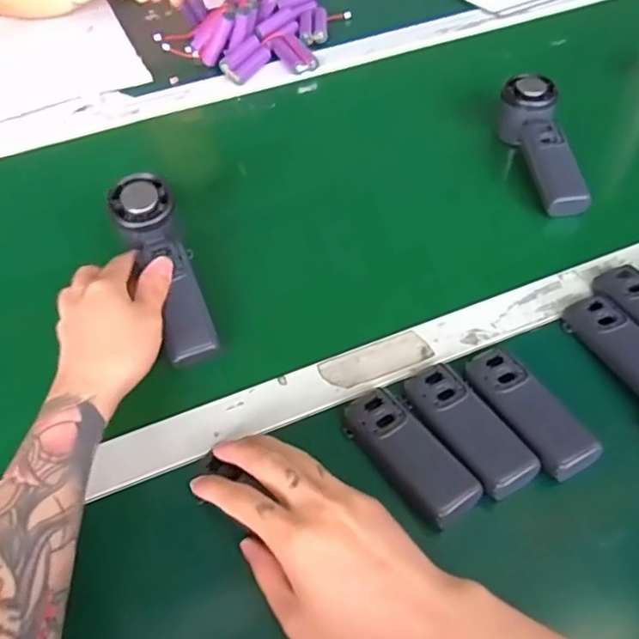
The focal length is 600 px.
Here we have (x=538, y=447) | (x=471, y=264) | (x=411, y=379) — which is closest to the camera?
(x=538, y=447)

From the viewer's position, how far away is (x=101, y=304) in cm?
41.3

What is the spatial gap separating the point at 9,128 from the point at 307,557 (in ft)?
1.951

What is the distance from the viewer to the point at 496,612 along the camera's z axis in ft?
1.030

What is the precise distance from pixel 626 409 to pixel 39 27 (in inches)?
32.95

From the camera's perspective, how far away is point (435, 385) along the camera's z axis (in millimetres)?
433

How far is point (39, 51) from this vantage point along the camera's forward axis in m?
0.770

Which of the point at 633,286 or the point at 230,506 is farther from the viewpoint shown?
the point at 633,286

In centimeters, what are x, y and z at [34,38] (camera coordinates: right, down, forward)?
(-37.6, -37.2, 78.9)

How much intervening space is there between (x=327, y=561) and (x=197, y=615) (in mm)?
209

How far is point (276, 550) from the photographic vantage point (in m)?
0.327

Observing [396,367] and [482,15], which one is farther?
[482,15]

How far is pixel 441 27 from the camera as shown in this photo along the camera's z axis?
0.788m

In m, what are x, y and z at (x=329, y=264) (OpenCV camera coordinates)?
(0.011, -0.062, 0.678)

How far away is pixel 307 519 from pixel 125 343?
17.5 cm

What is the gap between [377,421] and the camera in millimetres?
418

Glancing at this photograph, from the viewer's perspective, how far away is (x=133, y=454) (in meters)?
0.418

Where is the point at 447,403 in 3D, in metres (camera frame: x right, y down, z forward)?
(0.091, 0.059, 0.424)

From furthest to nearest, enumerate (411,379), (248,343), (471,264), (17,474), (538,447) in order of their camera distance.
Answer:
(248,343) > (471,264) > (411,379) > (538,447) > (17,474)

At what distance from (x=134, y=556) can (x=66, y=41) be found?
0.659 metres

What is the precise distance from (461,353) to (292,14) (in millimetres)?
555

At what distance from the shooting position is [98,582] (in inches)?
17.08

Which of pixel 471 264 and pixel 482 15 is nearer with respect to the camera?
pixel 471 264
